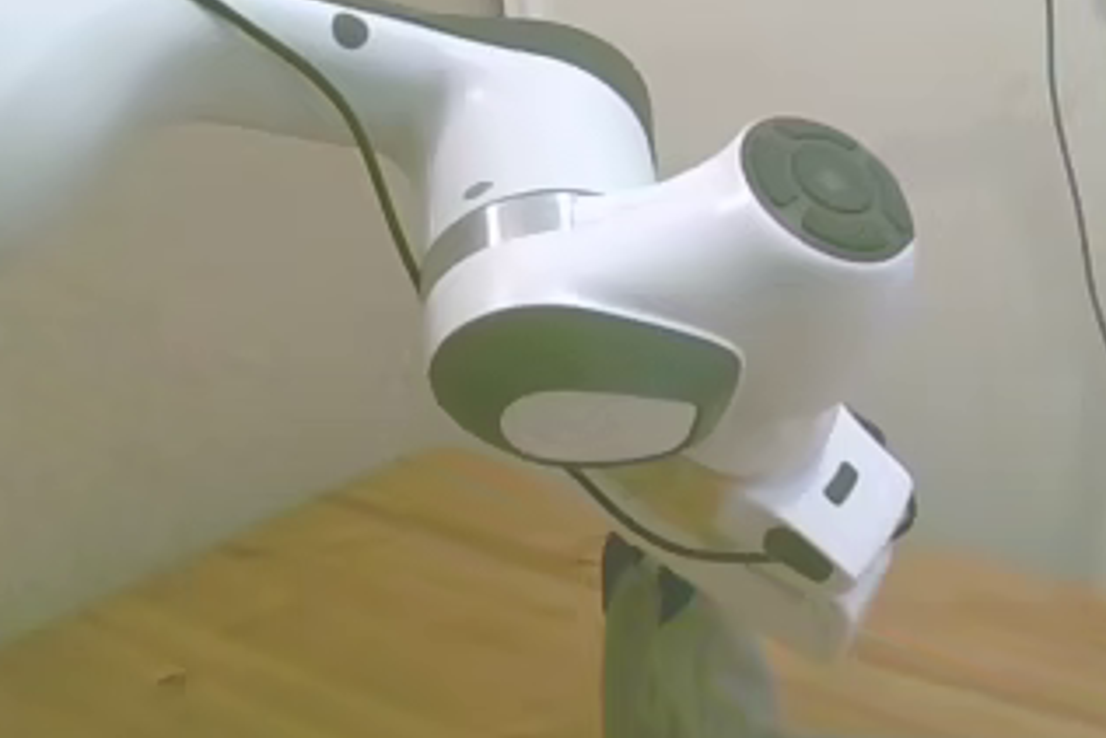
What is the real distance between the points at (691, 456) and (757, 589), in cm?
11.0
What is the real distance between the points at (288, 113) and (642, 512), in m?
0.251
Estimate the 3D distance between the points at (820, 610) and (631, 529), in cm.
9.9
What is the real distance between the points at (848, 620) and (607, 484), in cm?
12.7
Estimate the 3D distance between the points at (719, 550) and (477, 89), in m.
0.242
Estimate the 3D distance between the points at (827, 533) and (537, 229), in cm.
18.8
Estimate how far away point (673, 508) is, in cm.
58.3
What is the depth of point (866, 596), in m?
0.598
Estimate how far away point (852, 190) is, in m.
0.483
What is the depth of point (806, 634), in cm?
63.3
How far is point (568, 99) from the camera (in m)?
0.525
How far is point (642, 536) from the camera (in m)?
0.656
